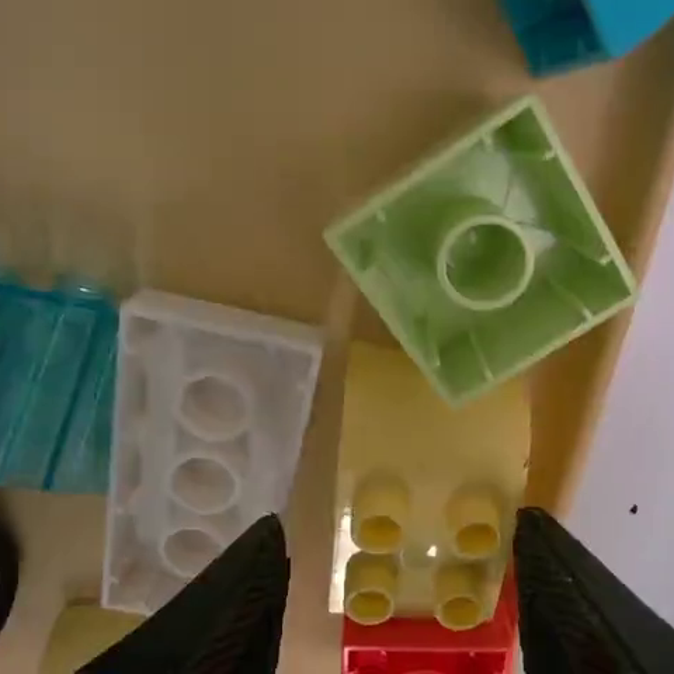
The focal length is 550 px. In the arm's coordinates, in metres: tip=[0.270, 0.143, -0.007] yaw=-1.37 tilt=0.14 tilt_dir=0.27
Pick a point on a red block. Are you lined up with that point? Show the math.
Red block: at (433, 648)
Spot straight below the gripper: (403, 541)
Offset right in the picture ≈ 0.005 m
Offset up in the picture ≈ -0.020 m
Picture right, in the arm's axes = (cos(yaw), sin(yaw)) = (cos(-1.37), sin(-1.37)) = (0.199, -0.980)
Picture up, in the arm's axes = (-sin(yaw), cos(yaw)) = (0.980, 0.199)
Move = offset right · picture right + offset up · picture up = 0.005 · (0.199, -0.980) + (-0.020) · (0.980, 0.199) = (-0.019, -0.009) m
Target = tip + move = (0.270, 0.143) + (-0.019, -0.009) = (0.251, 0.134) m
Length of the move = √((-0.019)² + (-0.009)²) = 0.021 m
Lined up (within 0.02 m)? 0.021 ≥ 0.02, so no
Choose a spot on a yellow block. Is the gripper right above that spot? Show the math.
Yellow block: at (433, 420)
Spot straight below the gripper: (403, 541)
Offset right in the picture ≈ 0.005 m
Offset up in the picture ≈ 0.023 m
Picture right, in the arm's axes = (cos(yaw), sin(yaw)) = (cos(-1.37), sin(-1.37)) = (0.199, -0.980)
Picture up, in the arm's axes = (-sin(yaw), cos(yaw)) = (0.980, 0.199)
Move = offset right · picture right + offset up · picture up = 0.005 · (0.199, -0.980) + 0.023 · (0.980, 0.199) = (0.024, 0.000) m
Target = tip + move = (0.270, 0.143) + (0.024, 0.000) = (0.294, 0.143) m
Length of the move = √(0.024² + 0.000²) = 0.024 m
Lined up (within 0.02 m)? 0.024 ≥ 0.02, so no
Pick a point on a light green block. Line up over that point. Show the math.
Light green block: at (558, 225)
Spot straight below the gripper: (403, 541)
Offset right in the picture ≈ 0.022 m
Offset up in the picture ≈ 0.054 m
Picture right, in the arm's axes = (cos(yaw), sin(yaw)) = (cos(-1.37), sin(-1.37)) = (0.199, -0.980)
Picture up, in the arm's axes = (-sin(yaw), cos(yaw)) = (0.980, 0.199)
Move = offset right · picture right + offset up · picture up = 0.022 · (0.199, -0.980) + 0.054 · (0.980, 0.199) = (0.057, -0.011) m
Target = tip + move = (0.270, 0.143) + (0.057, -0.011) = (0.327, 0.132) m
Length of the move = √(0.057² + (-0.011)²) = 0.058 m
Lined up already (within 0.02 m)? 0.058 ≥ 0.02, so no
